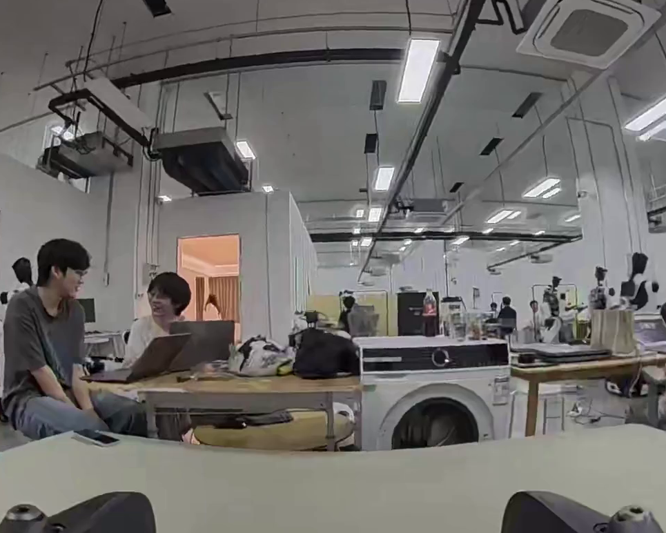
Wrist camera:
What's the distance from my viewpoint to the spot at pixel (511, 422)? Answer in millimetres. 1361 millimetres
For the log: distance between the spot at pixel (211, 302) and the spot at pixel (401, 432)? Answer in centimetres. 550.8 centimetres
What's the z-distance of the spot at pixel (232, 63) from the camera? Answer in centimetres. 384.8 centimetres
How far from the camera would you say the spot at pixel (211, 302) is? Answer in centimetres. 640.0 centimetres
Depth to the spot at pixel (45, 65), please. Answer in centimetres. 492.5 centimetres
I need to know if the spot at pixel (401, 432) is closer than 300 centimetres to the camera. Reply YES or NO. YES
